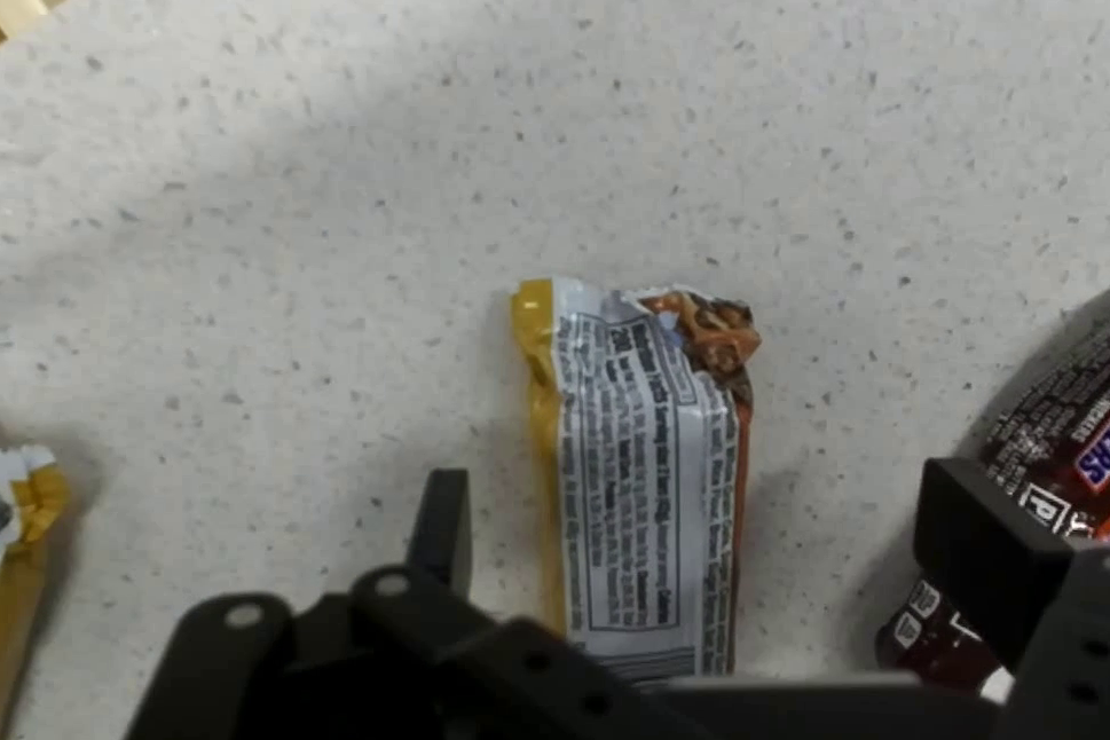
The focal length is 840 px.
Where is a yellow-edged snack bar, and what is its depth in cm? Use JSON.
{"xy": [651, 481], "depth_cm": 16.4}
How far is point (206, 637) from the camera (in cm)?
10.2
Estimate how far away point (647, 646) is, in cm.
18.0
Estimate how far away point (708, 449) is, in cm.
16.3
